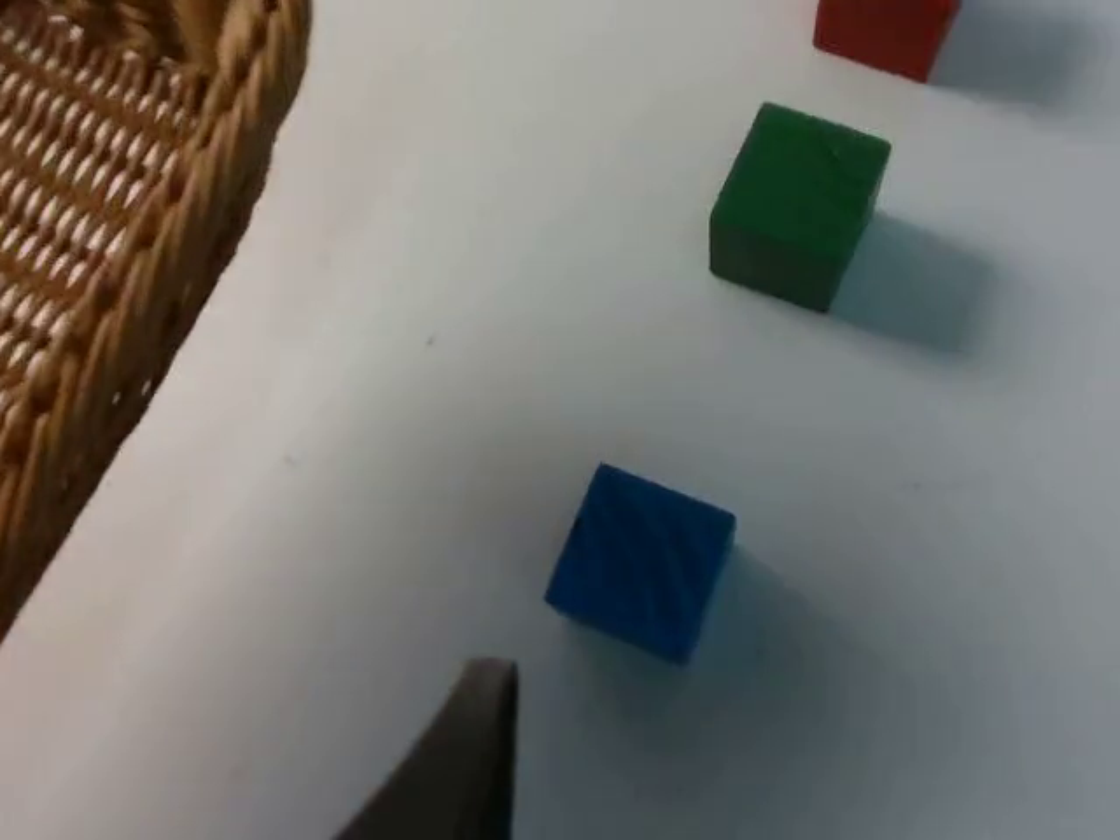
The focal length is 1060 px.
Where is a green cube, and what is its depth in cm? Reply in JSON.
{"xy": [800, 205], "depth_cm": 38.9}
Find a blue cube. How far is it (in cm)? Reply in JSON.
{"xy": [643, 560], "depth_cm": 35.3}
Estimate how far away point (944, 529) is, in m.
0.39
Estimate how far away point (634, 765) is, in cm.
38.2
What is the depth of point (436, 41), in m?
0.49
